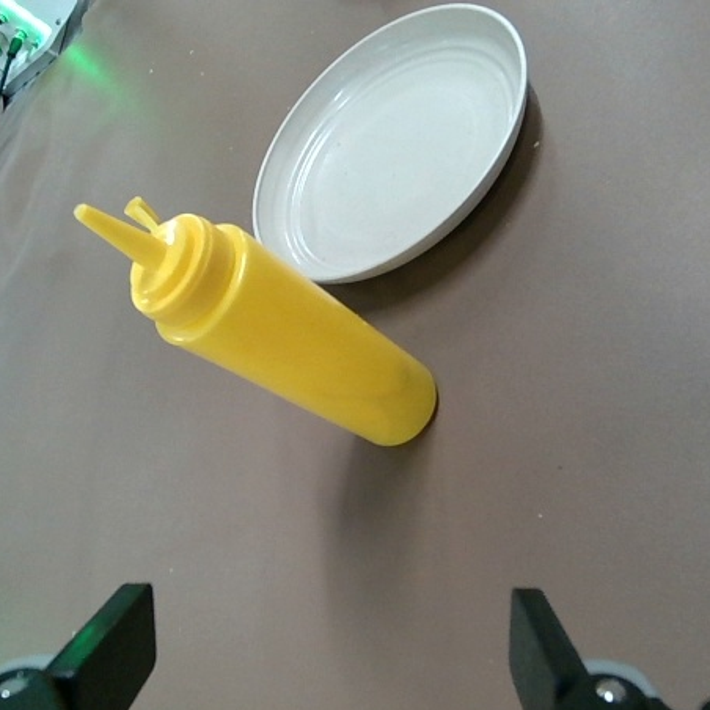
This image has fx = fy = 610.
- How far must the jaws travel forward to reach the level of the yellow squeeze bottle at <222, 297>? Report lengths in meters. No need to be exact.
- 0.05 meters ahead.
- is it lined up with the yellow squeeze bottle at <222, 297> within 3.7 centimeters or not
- No
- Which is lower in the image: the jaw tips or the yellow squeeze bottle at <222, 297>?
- The jaw tips are lower in the image.
